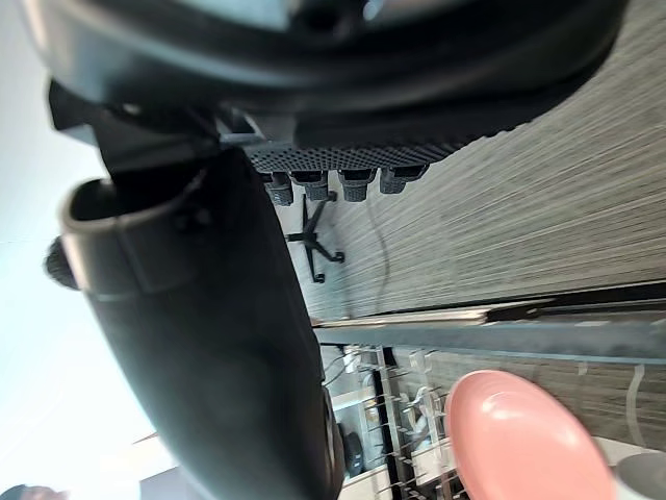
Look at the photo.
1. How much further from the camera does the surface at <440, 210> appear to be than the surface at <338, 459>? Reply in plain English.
In this image, the surface at <440, 210> is behind the surface at <338, 459> by roughly 959 millimetres.
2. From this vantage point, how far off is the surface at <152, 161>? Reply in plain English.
From the lens, the surface at <152, 161> is about 50 millimetres away.
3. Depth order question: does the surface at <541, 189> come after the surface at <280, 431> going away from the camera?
Yes.
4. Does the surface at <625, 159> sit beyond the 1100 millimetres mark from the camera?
No.
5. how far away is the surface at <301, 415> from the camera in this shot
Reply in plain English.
In this image, the depth of the surface at <301, 415> is roughly 68 millimetres.
